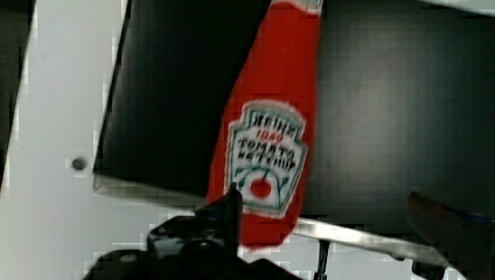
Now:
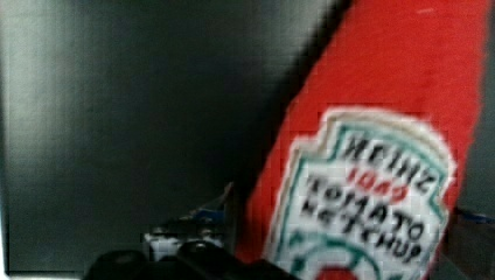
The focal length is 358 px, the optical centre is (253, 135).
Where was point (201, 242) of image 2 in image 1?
on the gripper
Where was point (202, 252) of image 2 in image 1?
on the gripper
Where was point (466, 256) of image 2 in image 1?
on the gripper
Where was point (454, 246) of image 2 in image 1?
on the gripper
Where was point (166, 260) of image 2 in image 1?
on the gripper
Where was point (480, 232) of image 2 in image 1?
on the gripper
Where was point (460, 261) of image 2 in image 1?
on the gripper
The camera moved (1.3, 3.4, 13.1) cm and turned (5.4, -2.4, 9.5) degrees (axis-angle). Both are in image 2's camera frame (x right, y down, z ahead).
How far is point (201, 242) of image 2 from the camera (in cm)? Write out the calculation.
Match in image 1: it moves with the camera, so can't triangulate
Depth by eye ≈ 10.3 cm
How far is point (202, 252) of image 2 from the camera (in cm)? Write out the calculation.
Match in image 1: it moves with the camera, so can't triangulate
Depth by eye ≈ 9.7 cm
